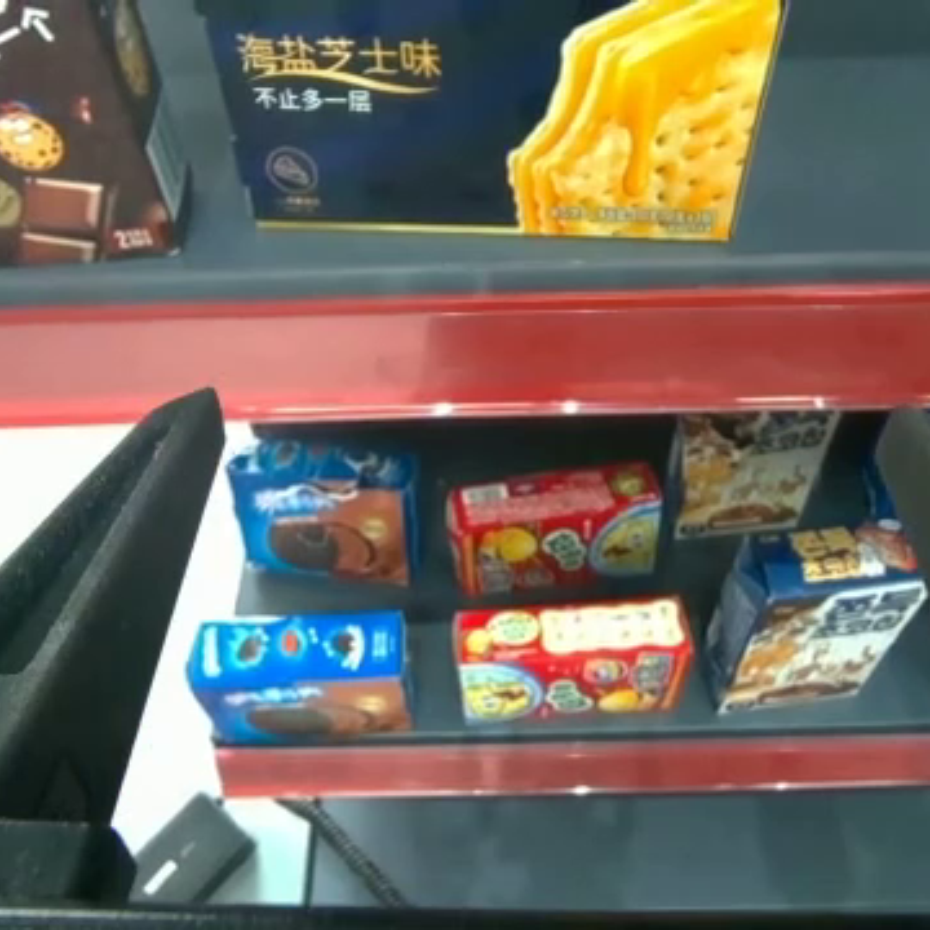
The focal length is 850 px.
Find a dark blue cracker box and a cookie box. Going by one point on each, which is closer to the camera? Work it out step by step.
Dark blue cracker box: pixel (324, 494), depth ≈ 58.6 cm
Cookie box: pixel (295, 675), depth ≈ 51.0 cm
Comparison: 51.0 < 58.6
Closer: cookie box
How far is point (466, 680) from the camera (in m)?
0.53
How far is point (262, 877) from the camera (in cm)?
90.3
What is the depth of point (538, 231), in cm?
27.5
